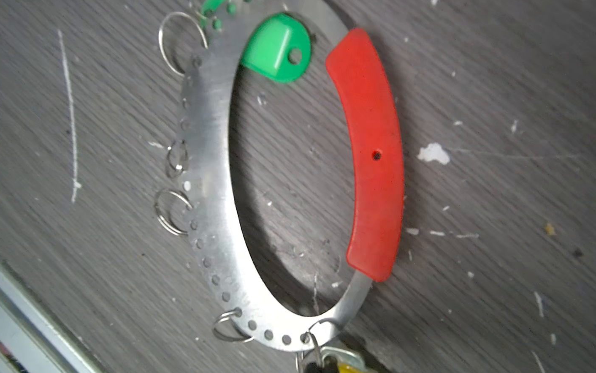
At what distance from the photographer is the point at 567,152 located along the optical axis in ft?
0.300

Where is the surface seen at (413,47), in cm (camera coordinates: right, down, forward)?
(4.3, -4.7, 10.6)

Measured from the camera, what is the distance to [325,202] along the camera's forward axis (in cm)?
11.8

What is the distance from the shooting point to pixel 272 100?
12.3cm

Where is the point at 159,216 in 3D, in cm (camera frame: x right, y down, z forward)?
(-6.7, 1.4, 14.4)

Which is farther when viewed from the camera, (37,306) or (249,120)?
(37,306)

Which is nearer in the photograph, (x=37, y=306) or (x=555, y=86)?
(x=555, y=86)

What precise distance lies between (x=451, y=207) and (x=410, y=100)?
0.134 ft

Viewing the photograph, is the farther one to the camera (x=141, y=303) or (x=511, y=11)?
(x=141, y=303)

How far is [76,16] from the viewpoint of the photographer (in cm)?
15.1

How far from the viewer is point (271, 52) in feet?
0.389

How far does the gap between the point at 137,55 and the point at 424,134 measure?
0.131 meters

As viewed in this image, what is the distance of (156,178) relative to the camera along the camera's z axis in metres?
0.143

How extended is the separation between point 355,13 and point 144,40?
95 millimetres

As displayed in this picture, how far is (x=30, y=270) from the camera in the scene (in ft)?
0.571

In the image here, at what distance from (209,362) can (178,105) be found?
0.117 meters

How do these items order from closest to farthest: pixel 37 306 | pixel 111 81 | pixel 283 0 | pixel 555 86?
pixel 555 86, pixel 283 0, pixel 111 81, pixel 37 306

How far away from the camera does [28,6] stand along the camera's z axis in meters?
0.160

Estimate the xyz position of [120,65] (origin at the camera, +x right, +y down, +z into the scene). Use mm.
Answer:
(-82, -52, 145)

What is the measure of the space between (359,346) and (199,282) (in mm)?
81

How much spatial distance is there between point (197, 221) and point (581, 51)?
0.158m

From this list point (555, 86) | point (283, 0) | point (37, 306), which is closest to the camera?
point (555, 86)

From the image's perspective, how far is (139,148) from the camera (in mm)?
145
